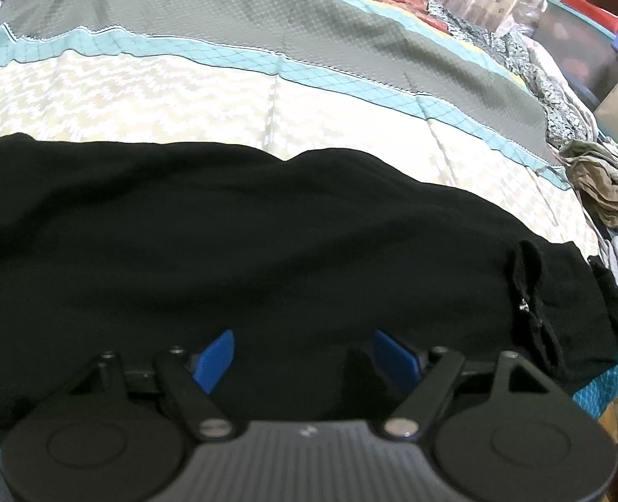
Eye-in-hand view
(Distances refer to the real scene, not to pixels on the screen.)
- Measure how far pixel (270, 184) and pixel (194, 88) are from each other.
- 0.180 meters
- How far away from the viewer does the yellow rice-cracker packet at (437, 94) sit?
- no yellow rice-cracker packet in this image
- Give me the range from the camera to the bed cover at (174, 97).
- 0.273 meters
